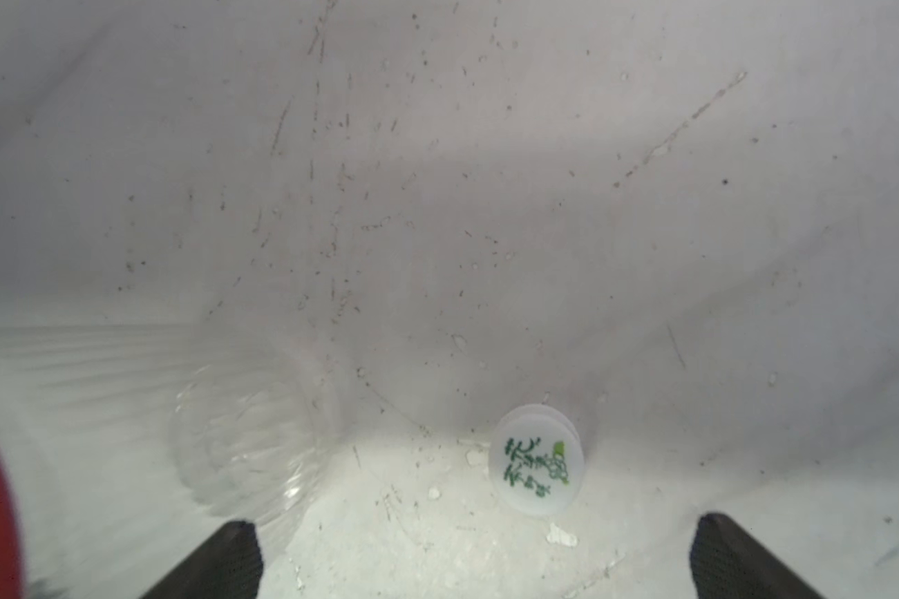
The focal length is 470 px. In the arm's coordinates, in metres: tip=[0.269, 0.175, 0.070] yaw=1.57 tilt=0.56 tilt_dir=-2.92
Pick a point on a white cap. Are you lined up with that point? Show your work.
White cap: at (535, 455)
Where the gripper would land: (495, 466)
Gap right in the image ≈ 0.013 m
Gap up in the image ≈ 0.004 m
Image right, in the arm's axes = (cos(yaw), sin(yaw)) = (cos(1.57), sin(1.57)) = (0.001, 1.000)
Image up, in the arm's axes = (-sin(yaw), cos(yaw)) = (-1.000, 0.001)
Move = gap right × image right + gap up × image up = 0.013 × (0.001, 1.000) + 0.004 × (-1.000, 0.001) = (-0.004, 0.013) m
Target = tip + move = (0.269, 0.175) + (-0.004, 0.013) = (0.265, 0.188) m
Length of the move = √((-0.004)² + 0.013²) = 0.014 m
Lined up (within 0.02 m)? 0.014 < 0.02, so yes
